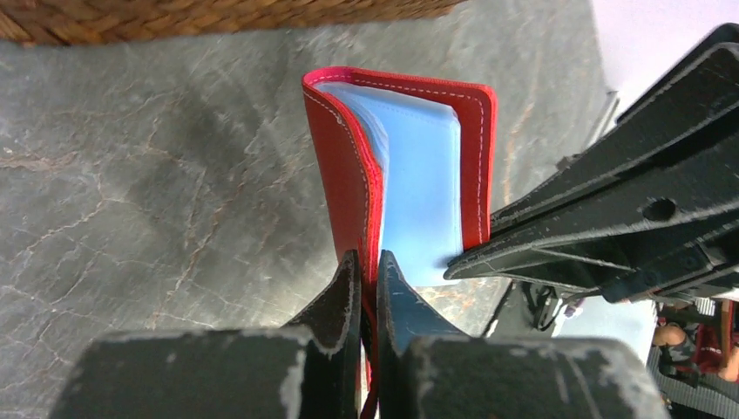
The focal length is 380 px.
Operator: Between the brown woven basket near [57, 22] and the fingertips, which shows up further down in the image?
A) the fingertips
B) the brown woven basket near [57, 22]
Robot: A
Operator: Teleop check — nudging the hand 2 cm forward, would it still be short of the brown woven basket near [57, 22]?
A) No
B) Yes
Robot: B
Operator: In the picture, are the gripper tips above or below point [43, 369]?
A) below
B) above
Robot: B
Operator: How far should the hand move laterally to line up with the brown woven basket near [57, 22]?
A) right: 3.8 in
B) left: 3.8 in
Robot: B
